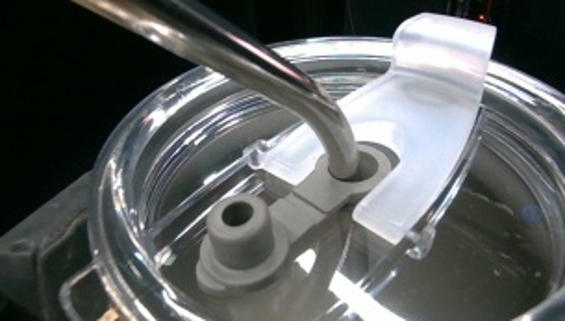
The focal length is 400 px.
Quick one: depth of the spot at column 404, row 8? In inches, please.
It's about 57.3 in away.
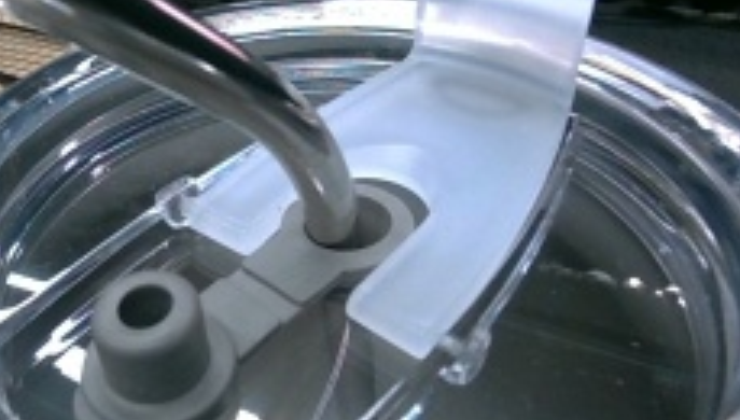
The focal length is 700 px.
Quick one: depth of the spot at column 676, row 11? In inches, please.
It's about 85.1 in away.
